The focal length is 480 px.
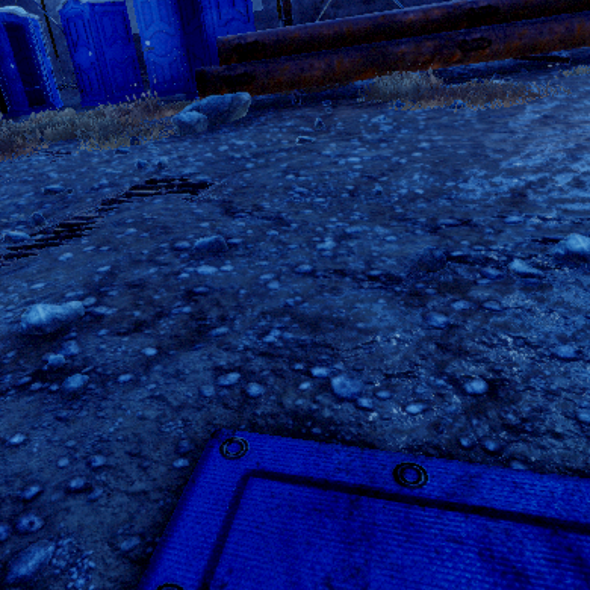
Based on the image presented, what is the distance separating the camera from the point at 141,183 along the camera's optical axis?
369 cm

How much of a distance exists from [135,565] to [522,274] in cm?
156

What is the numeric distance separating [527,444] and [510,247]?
1108 mm

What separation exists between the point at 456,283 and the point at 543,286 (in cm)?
28

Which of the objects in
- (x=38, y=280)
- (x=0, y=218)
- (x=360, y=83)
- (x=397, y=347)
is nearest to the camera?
(x=397, y=347)

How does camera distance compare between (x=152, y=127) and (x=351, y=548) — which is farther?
(x=152, y=127)

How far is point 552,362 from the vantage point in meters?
1.47

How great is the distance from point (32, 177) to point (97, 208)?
186 centimetres

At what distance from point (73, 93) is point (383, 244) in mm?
15760

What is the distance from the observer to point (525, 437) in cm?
124

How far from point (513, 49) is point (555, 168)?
499cm

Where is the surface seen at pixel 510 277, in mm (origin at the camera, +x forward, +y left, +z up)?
(1895, -790, 78)

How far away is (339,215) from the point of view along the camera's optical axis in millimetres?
2727

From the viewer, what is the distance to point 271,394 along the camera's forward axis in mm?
1440

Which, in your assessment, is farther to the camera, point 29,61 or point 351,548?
point 29,61

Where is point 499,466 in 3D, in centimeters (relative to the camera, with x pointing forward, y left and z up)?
(115, -43, -36)

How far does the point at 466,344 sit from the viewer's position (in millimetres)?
1568

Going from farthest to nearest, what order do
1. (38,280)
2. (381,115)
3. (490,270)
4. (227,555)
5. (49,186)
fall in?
(381,115), (49,186), (38,280), (490,270), (227,555)

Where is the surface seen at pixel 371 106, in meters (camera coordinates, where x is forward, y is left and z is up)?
(5.71, -0.90, 2.28)

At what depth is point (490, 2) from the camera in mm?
6749

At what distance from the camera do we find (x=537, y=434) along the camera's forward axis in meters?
1.25

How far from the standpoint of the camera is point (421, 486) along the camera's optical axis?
112 centimetres

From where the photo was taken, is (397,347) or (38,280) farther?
(38,280)
